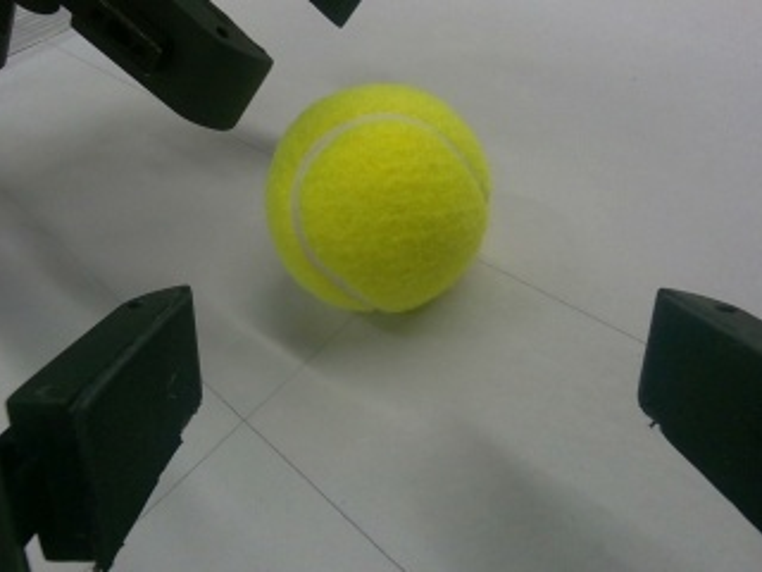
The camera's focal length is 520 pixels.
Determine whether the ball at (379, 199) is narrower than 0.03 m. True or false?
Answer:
false
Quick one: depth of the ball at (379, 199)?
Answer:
12 cm
